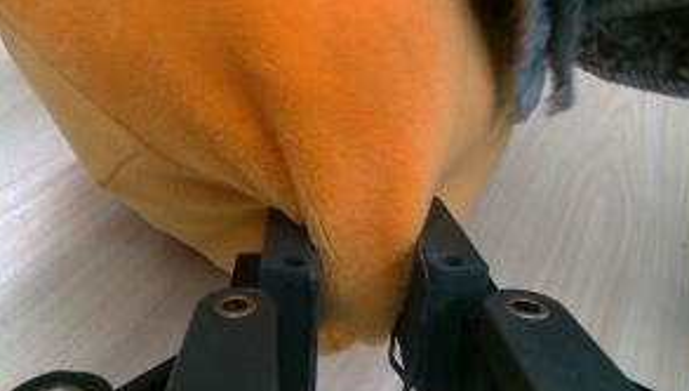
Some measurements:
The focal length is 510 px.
What's the camera depth reading for the orange cloth located at <304, 109>?
(A) 0.074 m
(B) 0.135 m
A
Compared with the surface at <29, 253>, is the surface at <245, 217> closer to the camera?
(A) Yes
(B) No
A
How far is the surface at <283, 283> from me, looking through this camera?
(A) 0.021 m
(B) 0.049 m
(C) 0.077 m
(D) 0.032 m
C
Estimate how far from the lens the surface at <29, 161> is.
(A) 0.145 m
(B) 0.073 m
(C) 0.288 m
(D) 0.037 m
A
What's the camera-distance offset of the surface at <654, 191> beyond the surface at <15, 279>?
(A) 0.157 m
(B) 0.551 m
(C) 0.362 m
(D) 0.238 m
A
